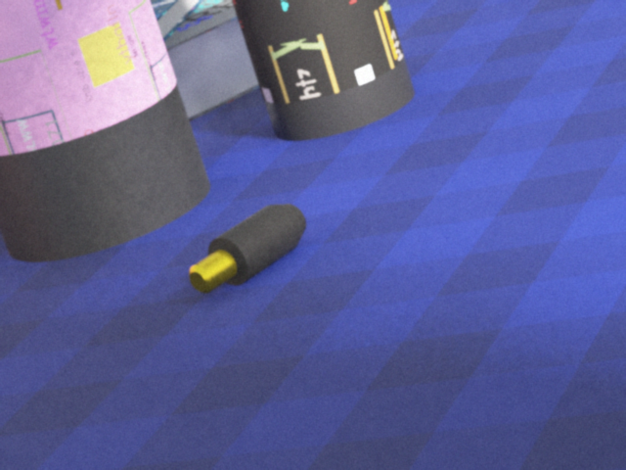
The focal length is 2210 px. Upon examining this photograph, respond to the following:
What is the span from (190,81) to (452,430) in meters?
0.390

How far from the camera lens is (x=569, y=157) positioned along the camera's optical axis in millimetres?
696

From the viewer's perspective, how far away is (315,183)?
29.67 inches

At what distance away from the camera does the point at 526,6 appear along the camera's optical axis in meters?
0.901

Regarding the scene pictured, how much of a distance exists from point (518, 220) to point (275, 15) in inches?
6.87

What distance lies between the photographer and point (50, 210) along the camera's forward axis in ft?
2.470

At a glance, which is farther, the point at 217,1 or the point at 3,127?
the point at 217,1

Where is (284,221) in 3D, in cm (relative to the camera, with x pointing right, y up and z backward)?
(-0.9, 0.4, -68.1)

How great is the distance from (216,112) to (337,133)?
0.329ft

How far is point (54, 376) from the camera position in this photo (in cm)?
64.8

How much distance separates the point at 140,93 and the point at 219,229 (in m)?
0.056

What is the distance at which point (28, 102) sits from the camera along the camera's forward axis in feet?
2.427

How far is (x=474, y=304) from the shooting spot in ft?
1.968

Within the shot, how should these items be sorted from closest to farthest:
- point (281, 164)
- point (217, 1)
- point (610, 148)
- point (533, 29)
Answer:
point (610, 148) → point (281, 164) → point (533, 29) → point (217, 1)

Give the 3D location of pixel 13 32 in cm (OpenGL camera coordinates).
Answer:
(-9.9, 6.7, -73.2)

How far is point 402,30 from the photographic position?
92.6cm

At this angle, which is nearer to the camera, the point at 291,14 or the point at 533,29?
the point at 291,14
